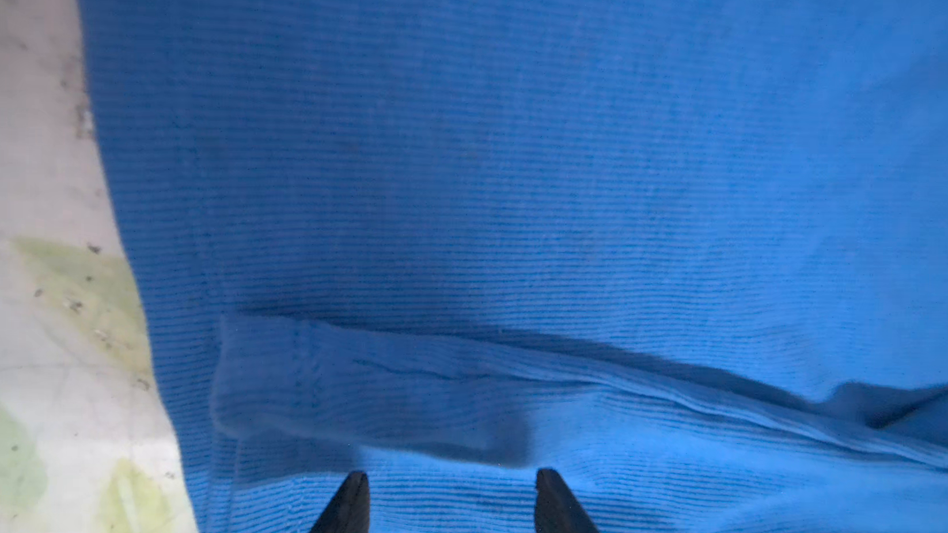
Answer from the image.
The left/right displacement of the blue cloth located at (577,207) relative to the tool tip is 3.0 centimetres right.
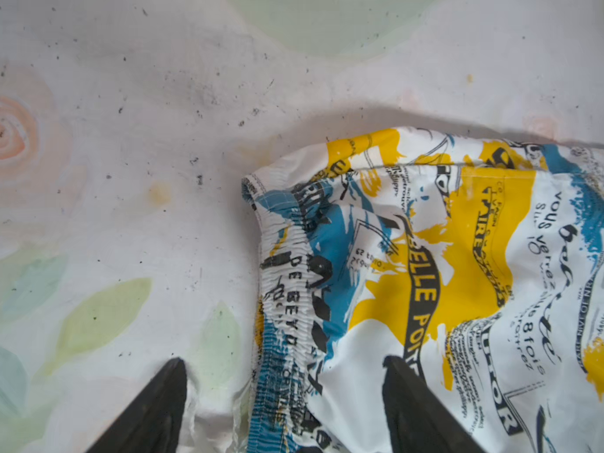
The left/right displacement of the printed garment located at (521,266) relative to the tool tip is 16.2 centimetres right.
